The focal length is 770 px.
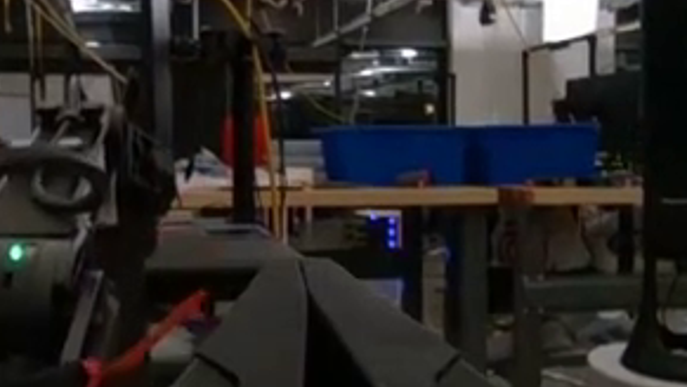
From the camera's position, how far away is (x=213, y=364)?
7.2cm

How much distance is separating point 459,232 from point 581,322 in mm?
524

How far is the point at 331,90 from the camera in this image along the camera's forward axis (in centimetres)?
556.6

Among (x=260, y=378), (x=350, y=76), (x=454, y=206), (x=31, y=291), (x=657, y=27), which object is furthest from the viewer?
(x=350, y=76)

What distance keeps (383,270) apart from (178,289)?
2261mm

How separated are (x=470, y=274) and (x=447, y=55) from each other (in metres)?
3.29

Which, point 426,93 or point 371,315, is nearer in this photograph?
point 371,315

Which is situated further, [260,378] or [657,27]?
[657,27]

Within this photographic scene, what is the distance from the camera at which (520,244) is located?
264.2 cm

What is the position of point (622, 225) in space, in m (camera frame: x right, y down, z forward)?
(0.935, 0.105, 2.812)

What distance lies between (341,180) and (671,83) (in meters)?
1.11

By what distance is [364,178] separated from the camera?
8.507ft

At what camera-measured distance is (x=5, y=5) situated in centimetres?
518.5

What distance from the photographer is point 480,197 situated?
8.383 ft

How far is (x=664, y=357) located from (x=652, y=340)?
0.05 metres

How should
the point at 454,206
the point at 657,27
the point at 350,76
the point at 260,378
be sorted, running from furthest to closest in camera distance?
the point at 350,76, the point at 454,206, the point at 657,27, the point at 260,378

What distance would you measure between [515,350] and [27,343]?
2510 mm

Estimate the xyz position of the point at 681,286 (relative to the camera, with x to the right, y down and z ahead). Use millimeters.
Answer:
(737, 205, 1850)

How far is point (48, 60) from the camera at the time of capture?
17.067 feet

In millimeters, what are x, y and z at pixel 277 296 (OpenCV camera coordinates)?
(-8, 12, 90)

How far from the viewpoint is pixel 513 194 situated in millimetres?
2545

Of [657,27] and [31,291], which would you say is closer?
[31,291]

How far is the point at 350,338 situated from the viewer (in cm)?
8.1
